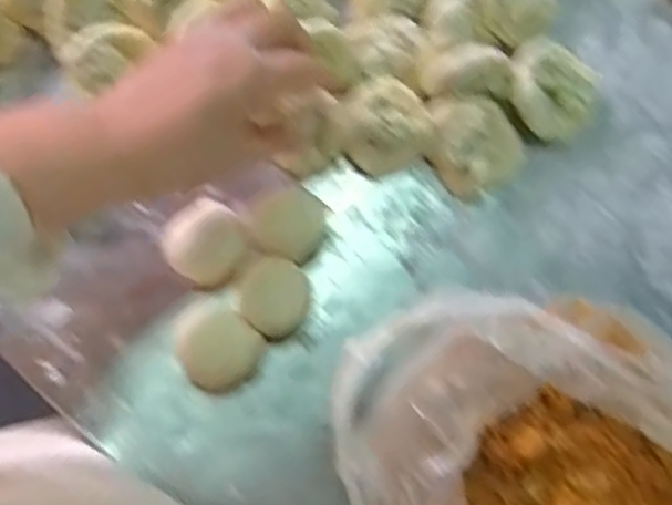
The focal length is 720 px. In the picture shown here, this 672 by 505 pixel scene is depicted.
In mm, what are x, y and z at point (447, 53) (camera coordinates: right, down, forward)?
(67, -119, 434)

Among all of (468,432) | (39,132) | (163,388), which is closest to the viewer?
(39,132)

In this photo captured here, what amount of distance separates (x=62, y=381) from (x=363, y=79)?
258 millimetres

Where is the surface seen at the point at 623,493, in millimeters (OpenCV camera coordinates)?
(151, 126, 379)

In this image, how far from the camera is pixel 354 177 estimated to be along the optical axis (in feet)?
1.52

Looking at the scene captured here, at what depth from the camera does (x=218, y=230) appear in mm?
420

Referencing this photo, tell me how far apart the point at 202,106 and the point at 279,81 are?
0.140 ft

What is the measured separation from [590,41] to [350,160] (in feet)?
0.58

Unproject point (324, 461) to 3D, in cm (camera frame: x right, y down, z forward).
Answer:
(-0.7, 12.5, 43.3)

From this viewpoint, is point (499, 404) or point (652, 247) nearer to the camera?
point (499, 404)

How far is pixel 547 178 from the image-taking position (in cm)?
45.0

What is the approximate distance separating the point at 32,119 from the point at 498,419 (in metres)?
0.27

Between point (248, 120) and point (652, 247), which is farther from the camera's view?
point (652, 247)

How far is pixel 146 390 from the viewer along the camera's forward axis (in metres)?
0.43

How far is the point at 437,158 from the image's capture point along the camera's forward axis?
452 millimetres

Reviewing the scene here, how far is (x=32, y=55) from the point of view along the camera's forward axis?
486 mm

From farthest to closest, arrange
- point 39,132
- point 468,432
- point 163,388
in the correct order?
point 163,388, point 468,432, point 39,132

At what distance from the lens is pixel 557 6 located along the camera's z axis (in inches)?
18.66

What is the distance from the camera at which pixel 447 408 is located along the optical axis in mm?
355

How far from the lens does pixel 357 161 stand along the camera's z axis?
45.3 centimetres

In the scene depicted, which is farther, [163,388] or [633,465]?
[163,388]

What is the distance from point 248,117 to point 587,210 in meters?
0.22

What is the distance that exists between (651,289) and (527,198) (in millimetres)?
91
